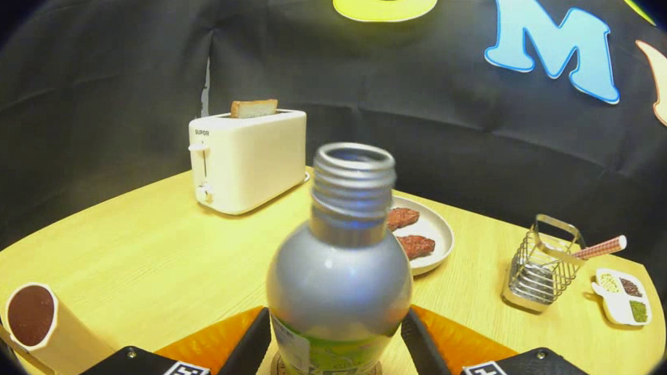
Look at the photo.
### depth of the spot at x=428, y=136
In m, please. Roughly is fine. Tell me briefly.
Seen from the camera, the spot at x=428, y=136 lies at a depth of 0.53m.

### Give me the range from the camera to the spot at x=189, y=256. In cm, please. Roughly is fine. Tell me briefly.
Seen from the camera, the spot at x=189, y=256 lies at a depth of 30cm.

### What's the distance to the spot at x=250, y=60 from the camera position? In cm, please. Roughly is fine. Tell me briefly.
Relative to the camera, the spot at x=250, y=60 sits at a depth of 76cm.

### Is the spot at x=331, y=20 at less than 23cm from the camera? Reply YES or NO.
NO.

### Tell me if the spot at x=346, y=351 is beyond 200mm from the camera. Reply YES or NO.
NO.

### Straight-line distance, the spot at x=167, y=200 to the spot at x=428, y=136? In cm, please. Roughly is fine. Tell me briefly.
The real-world distance between the spot at x=167, y=200 and the spot at x=428, y=136 is approximately 57cm.

